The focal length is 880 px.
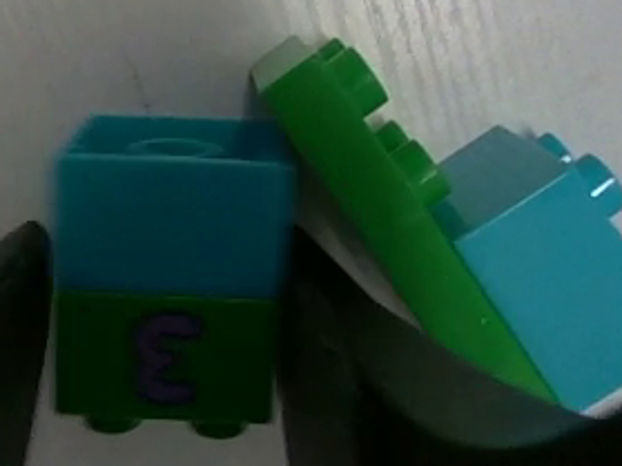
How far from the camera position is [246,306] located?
123 millimetres

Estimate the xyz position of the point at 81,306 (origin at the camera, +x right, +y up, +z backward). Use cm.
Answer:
(-3.2, -1.0, -12.0)

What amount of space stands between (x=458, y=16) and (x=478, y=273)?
0.045 metres

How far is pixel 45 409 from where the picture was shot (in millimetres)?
157

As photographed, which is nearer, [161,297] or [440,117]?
[161,297]

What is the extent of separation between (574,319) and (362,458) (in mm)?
58

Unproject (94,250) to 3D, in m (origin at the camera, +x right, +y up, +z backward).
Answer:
(-0.030, -0.002, -0.118)

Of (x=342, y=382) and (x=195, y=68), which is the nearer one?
(x=342, y=382)

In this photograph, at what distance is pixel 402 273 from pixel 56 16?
0.068 meters

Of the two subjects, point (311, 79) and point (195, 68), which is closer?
point (311, 79)

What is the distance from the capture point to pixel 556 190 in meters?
0.121

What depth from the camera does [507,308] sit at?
0.125 metres

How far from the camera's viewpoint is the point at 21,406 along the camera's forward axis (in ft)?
0.410

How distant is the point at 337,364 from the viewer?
0.092 m

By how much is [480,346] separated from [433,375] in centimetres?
3.8

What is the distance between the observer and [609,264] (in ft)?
0.411

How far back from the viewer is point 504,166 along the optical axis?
13.4 centimetres
